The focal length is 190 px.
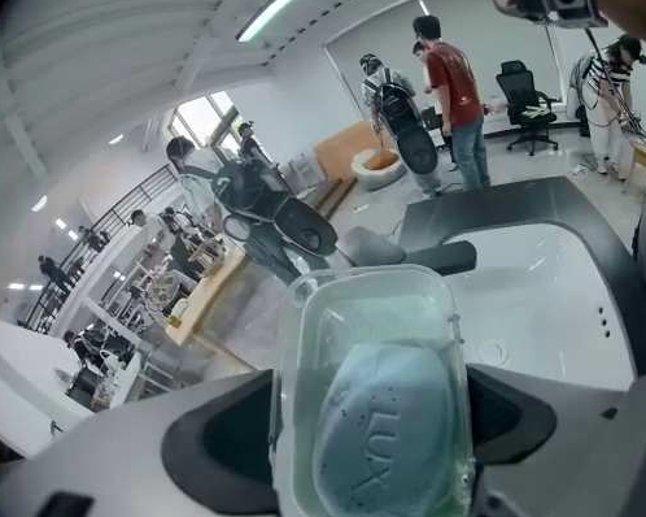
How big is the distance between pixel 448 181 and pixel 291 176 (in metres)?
3.065

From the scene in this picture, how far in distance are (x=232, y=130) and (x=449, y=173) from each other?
16.739 feet

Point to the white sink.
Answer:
[554,298]

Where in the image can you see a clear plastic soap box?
[379,322]

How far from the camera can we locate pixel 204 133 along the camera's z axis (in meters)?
4.846

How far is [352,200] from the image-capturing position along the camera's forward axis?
3.038 meters

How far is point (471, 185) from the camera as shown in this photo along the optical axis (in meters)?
1.342

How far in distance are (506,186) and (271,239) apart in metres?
1.274

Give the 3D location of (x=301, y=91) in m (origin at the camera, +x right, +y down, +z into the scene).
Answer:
(-0.524, -3.095, 3.133)

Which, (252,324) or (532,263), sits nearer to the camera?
(532,263)

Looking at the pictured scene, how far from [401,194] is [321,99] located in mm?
2454

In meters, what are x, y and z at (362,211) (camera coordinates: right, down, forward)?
(0.523, -0.649, 2.594)

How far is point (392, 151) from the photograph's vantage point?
112.73 inches

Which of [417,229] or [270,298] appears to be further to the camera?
[270,298]

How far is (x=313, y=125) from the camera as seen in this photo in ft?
11.580

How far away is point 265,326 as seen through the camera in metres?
1.977

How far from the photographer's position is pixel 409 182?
2.490m

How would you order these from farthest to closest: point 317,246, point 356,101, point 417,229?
1. point 356,101
2. point 317,246
3. point 417,229

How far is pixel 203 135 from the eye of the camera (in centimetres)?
491.6
